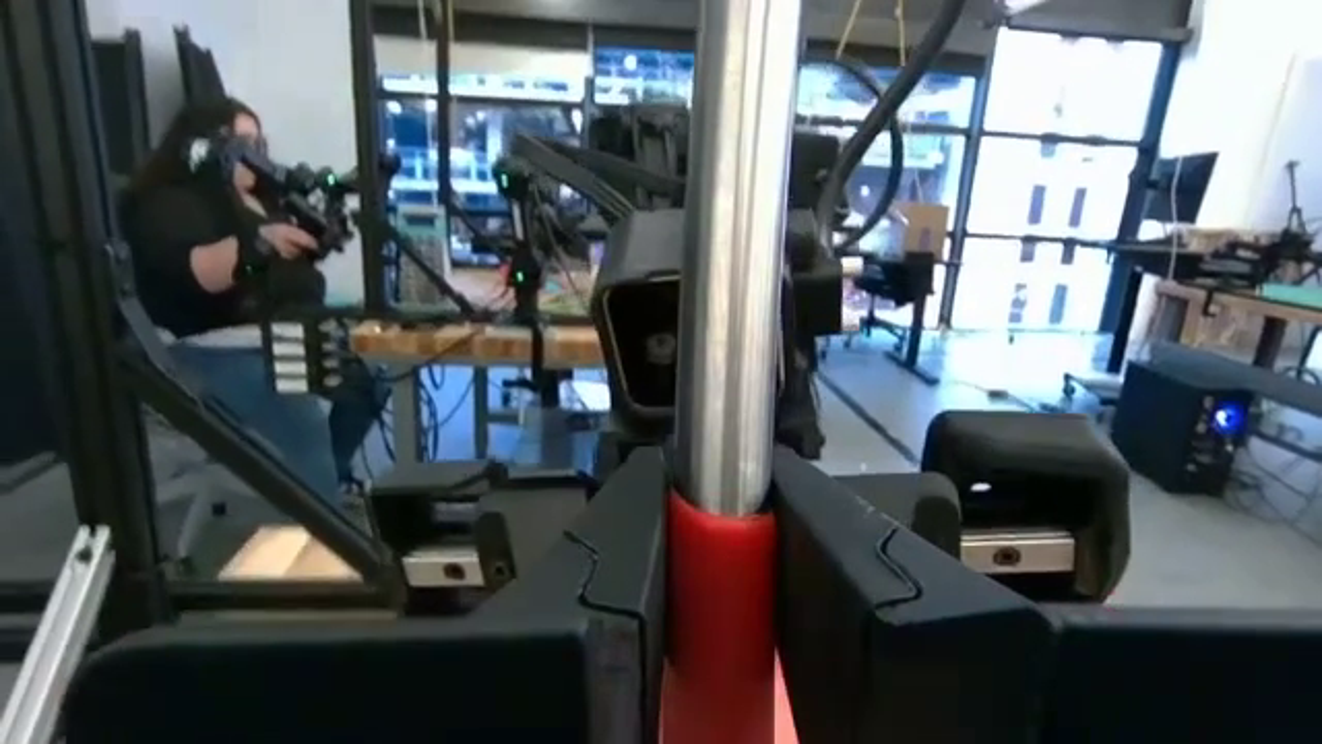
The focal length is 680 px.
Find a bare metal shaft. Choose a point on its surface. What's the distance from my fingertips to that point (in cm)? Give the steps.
Where the fingertips would meet: pixel (722, 481), depth ~ 10.9 cm
Bare metal shaft: pixel (740, 135), depth ~ 8.3 cm
Forward = object depth - fingertip depth = 8.3 - 10.9 = -2.6 cm
Right of the fingertips ~ 0.0 cm
Down from the fingertips ~ -4.7 cm
Total distance = sqrt(forward**2 + right**2 + down**2) = sqrt((-2.6)**2 + 0.0**2 + (-4.7)**2) = 5.4 cm
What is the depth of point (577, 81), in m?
4.499
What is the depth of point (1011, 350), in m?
4.645
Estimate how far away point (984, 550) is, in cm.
16.4
